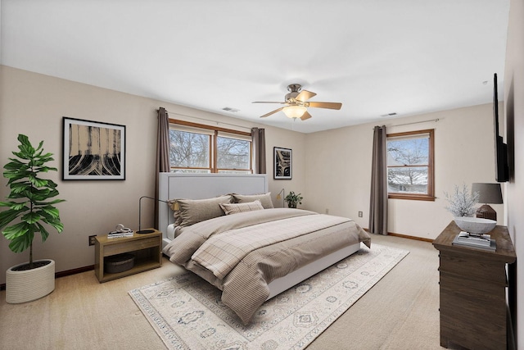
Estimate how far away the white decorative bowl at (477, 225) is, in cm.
176.5
